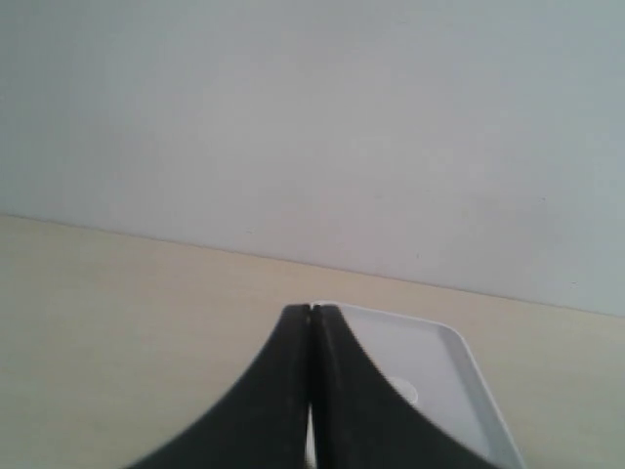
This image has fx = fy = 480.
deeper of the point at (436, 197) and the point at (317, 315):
point at (436, 197)
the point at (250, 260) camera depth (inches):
27.1
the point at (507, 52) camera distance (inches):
23.5
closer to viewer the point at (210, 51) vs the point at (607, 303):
point at (210, 51)
